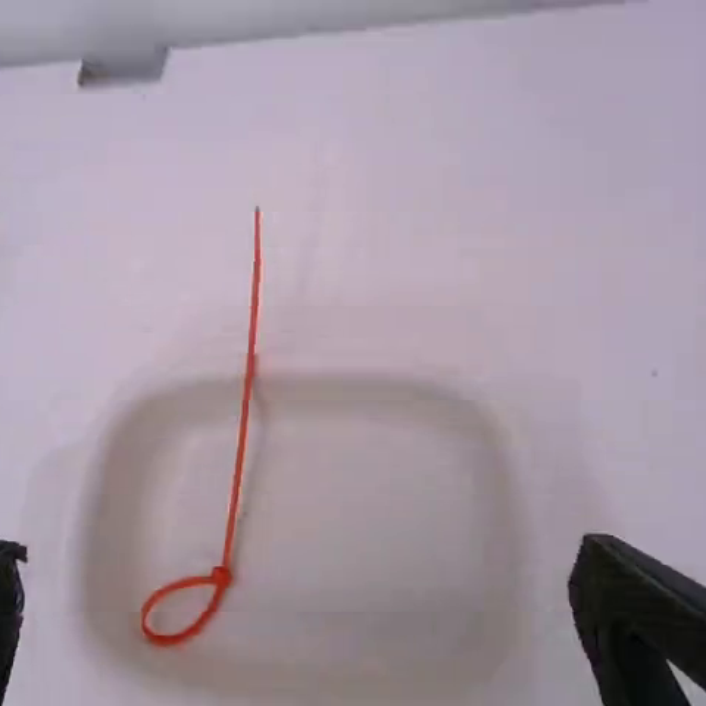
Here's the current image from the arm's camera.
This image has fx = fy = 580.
Should the TCP slide left or right to align with the white dish located at (474, 441)? Right.
In the approach direction, what's the distance between the fingertips and the white dish located at (474, 441)? Round it. 0.15 metres.
